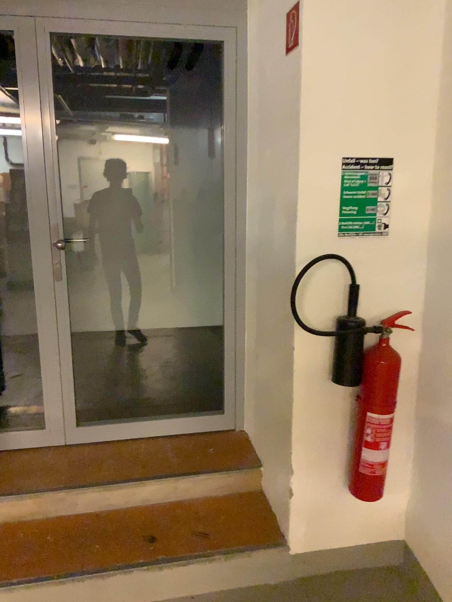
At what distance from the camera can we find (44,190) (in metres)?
2.36

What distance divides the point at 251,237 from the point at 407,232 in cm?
72

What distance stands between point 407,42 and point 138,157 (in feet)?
10.2

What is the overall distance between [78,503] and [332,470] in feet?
3.68

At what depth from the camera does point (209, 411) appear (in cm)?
280

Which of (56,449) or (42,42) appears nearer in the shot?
(42,42)

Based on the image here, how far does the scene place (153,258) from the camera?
470cm

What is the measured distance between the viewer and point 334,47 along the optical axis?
172cm

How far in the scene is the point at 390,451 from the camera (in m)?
2.09

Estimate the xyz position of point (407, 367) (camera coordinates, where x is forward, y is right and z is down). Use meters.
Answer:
(2.01, 0.73, 0.29)

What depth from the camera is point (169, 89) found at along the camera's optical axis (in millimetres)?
4422

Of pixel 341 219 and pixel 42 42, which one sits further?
pixel 42 42

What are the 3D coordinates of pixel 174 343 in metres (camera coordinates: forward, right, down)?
(4.50, -0.45, 0.44)

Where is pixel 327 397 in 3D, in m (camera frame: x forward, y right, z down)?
(1.96, 0.40, 0.40)

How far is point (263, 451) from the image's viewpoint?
2318mm

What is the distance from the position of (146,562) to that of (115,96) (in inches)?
146

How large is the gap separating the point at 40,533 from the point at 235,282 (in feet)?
4.70

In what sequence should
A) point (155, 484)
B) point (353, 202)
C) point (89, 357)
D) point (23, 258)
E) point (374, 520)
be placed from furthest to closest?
1. point (23, 258)
2. point (89, 357)
3. point (155, 484)
4. point (374, 520)
5. point (353, 202)

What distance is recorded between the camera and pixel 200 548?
80.2 inches

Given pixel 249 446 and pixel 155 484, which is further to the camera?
pixel 249 446

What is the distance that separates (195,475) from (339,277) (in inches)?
47.0

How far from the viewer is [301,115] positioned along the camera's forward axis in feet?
5.70

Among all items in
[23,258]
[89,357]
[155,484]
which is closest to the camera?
[155,484]
